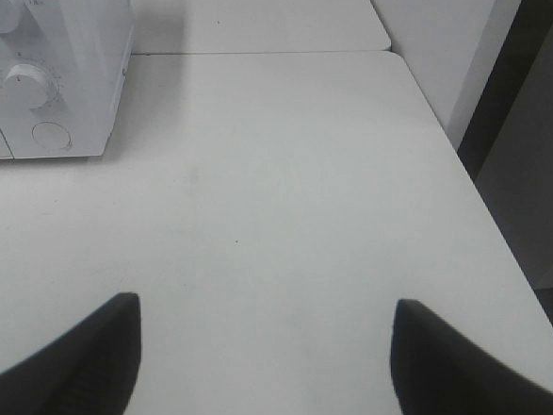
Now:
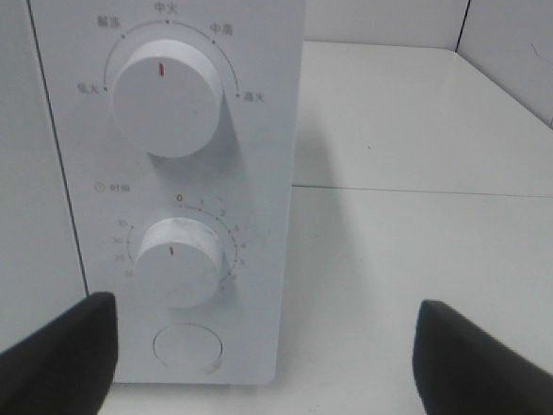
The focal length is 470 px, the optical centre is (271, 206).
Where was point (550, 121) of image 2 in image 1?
out of view
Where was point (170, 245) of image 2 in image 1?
[17, 76]
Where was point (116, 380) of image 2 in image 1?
[20, 157]
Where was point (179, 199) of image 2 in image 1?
[19, 55]
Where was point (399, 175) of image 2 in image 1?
[233, 42]
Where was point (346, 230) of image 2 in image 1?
[180, 81]
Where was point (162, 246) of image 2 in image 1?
[13, 77]
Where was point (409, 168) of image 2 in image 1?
[243, 36]
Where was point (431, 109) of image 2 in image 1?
out of view
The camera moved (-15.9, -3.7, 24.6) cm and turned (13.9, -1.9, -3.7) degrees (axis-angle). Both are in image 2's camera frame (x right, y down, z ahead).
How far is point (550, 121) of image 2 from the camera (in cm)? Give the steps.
In image 1: out of view, so can't triangulate
Depth ≈ 63.2 cm
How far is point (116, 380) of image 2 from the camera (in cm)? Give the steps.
In image 1: (20, 157)
Lens distortion: small
With the camera's turn undone = (20, 157) rotated by (-13.9, 1.9, 3.7) degrees = (40, 256)
Parallax in y = 256 - 380 = -124 px
Pixels from centre = 256 - 206 = 50 px
Depth = (focal length · move down - pixels from centre · move ahead) / parallax = (470 · (-3.7) - 50 · 24.6) / (-124) = (-1739 - 1230) / (-124) = -2969 / (-124) = 23.9 cm
